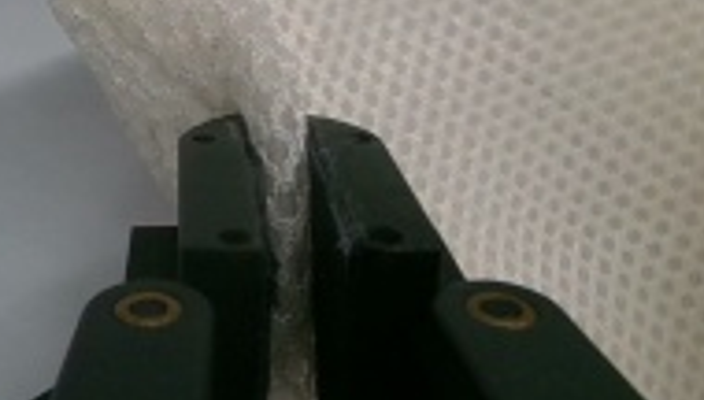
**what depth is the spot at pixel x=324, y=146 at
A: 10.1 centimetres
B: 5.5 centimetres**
A

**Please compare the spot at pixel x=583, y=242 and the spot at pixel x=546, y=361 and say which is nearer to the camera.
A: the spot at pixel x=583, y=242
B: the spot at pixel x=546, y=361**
B

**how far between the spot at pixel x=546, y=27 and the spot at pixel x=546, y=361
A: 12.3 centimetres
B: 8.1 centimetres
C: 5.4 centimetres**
A

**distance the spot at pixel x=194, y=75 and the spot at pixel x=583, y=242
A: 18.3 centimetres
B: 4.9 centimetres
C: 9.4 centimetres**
C

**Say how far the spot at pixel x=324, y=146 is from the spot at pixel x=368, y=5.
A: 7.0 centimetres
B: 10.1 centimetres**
A

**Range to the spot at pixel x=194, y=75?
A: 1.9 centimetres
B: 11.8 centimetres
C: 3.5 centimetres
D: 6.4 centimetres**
B

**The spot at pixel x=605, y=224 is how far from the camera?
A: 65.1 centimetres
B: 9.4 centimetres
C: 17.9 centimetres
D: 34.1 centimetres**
C

